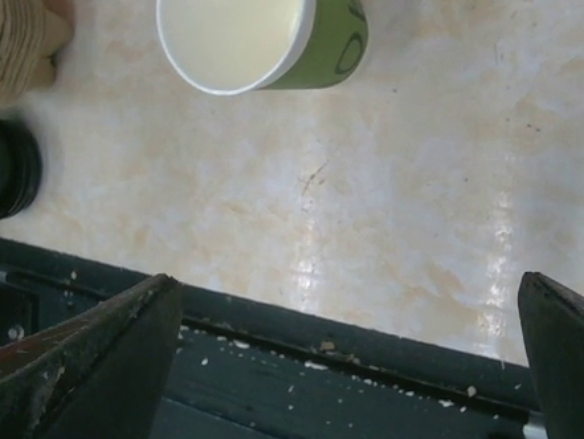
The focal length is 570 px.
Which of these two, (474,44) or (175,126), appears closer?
(474,44)

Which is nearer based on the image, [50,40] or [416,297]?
[416,297]

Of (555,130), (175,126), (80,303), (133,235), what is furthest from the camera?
(80,303)

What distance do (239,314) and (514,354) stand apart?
0.671 feet

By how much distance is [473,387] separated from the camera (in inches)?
13.92

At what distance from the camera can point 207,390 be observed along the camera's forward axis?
0.460 meters

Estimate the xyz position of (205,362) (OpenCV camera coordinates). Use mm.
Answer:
(-65, 110, 459)

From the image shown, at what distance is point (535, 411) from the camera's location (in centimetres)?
33.6

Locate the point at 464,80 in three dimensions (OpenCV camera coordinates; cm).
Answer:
(10.3, -8.3, 33.0)

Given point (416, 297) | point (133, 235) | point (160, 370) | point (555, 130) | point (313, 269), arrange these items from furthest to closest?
point (133, 235) → point (313, 269) → point (416, 297) → point (555, 130) → point (160, 370)

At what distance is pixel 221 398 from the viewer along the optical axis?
0.454m

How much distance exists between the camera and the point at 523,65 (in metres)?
0.310

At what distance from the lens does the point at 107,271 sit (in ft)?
1.689

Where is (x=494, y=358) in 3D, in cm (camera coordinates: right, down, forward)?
(12.4, 8.5, 33.9)

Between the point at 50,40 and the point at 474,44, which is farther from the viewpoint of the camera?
the point at 50,40

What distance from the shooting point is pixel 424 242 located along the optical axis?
1.163ft

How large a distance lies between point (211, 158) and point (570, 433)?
0.357 m

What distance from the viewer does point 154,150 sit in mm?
464

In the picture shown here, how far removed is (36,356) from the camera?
0.094 metres

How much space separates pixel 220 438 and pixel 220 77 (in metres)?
0.287

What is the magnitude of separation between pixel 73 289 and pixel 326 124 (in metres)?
0.294

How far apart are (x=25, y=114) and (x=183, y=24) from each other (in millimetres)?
296

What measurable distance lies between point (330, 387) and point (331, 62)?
0.221 meters
